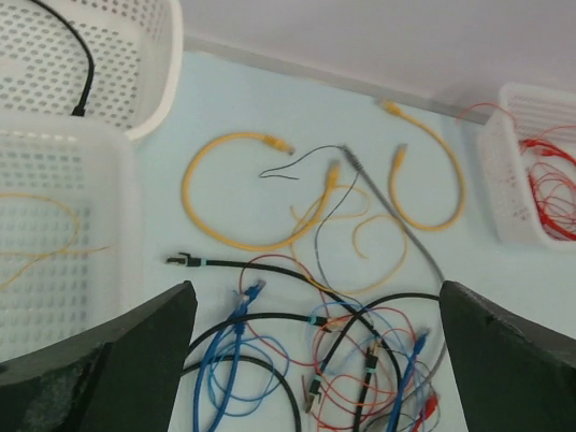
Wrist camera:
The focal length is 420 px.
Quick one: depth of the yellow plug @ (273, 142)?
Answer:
55.6 cm
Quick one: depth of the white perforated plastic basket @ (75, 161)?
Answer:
40.4 cm
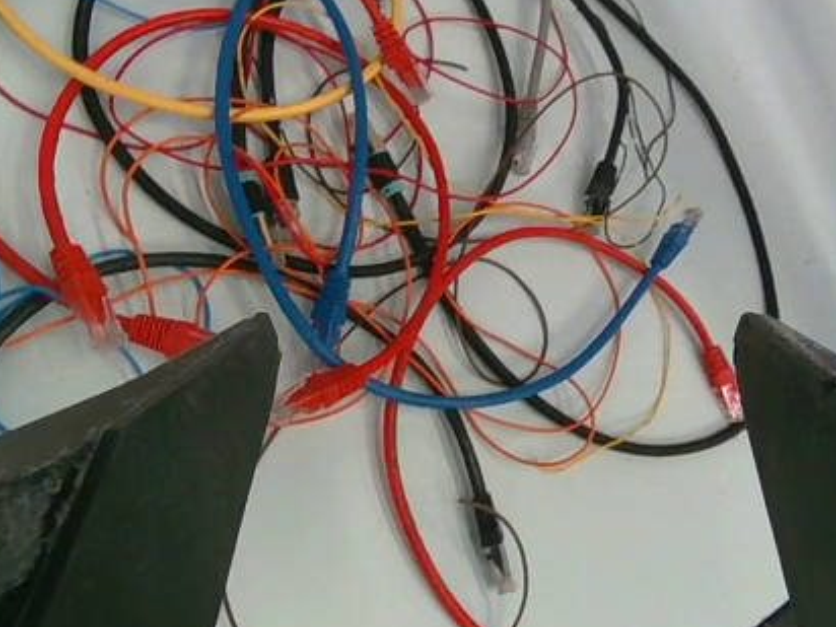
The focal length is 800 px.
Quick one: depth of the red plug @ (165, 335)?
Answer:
29.7 cm
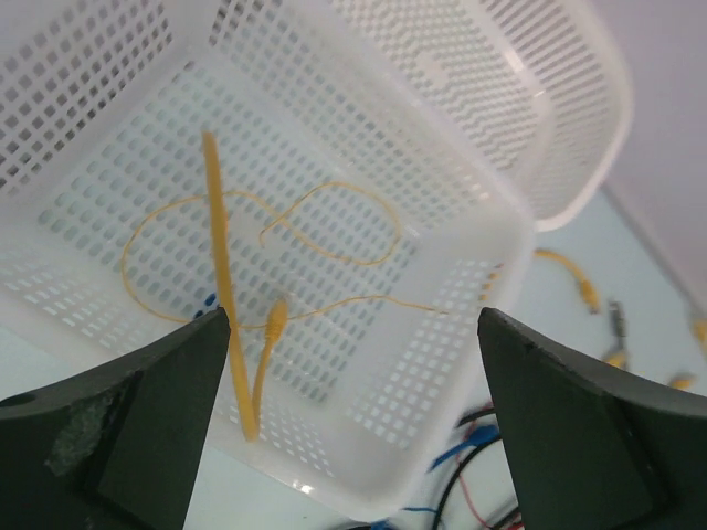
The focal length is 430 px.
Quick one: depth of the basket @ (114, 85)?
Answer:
30.1 cm
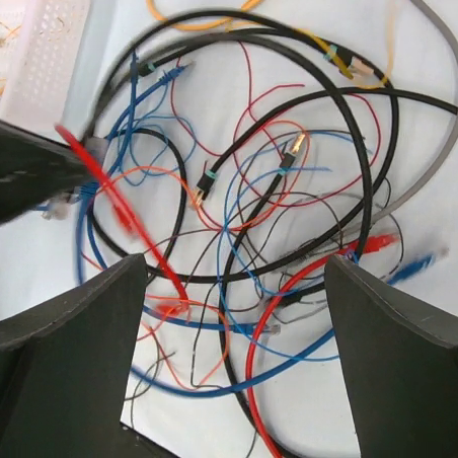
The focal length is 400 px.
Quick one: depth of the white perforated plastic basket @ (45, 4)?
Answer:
42.3 cm
